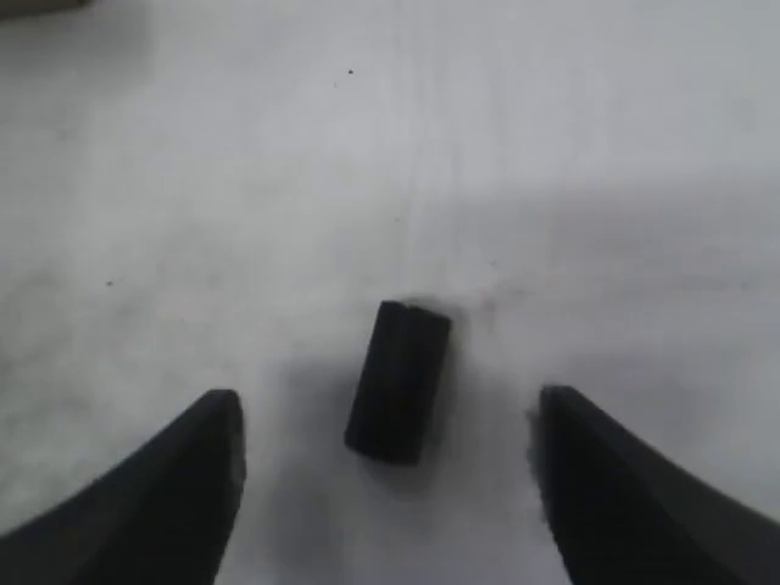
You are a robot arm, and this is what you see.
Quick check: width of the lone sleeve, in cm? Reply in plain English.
Probably around 1.9 centimeters.

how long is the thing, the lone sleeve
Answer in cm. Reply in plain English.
I make the lone sleeve about 3.5 centimeters.

